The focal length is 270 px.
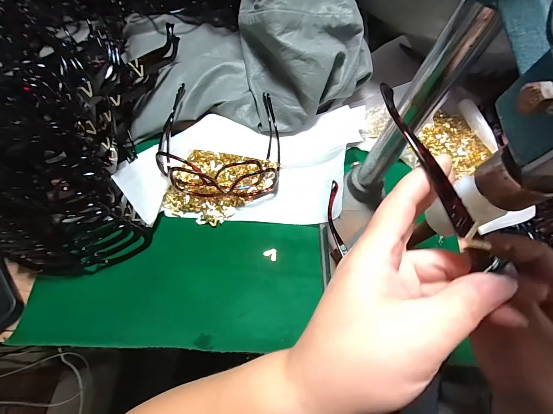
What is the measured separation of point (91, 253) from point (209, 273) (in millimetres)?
137

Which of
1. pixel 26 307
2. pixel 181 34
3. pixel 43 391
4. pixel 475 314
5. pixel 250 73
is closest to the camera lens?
pixel 475 314

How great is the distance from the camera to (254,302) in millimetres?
310

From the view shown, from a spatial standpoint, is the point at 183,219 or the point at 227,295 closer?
the point at 227,295

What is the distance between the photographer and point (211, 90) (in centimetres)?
40.1

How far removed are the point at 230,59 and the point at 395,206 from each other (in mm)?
450

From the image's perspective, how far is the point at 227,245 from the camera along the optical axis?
1.121 feet

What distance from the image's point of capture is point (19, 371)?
61.4cm

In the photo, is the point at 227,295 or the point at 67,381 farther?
the point at 67,381

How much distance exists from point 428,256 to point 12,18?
1.848 feet

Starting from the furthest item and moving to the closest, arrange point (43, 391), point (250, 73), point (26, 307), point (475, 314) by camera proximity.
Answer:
point (43, 391) > point (250, 73) > point (26, 307) > point (475, 314)

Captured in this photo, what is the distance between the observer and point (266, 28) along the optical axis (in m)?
0.335

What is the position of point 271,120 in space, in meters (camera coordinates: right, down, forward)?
(-0.007, -0.128, 0.394)

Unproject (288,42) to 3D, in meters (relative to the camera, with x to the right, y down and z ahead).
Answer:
(0.015, -0.206, 0.336)

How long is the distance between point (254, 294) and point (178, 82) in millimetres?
320

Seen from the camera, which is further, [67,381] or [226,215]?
[67,381]

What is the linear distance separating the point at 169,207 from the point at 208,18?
40.2 cm

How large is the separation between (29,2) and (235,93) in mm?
308

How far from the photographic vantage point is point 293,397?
12.9 cm

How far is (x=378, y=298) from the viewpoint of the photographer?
0.121 metres

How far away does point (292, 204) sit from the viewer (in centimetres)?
36.5

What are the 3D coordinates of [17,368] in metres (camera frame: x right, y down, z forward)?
(-0.592, 0.369, 0.612)

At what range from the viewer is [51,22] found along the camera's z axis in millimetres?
395
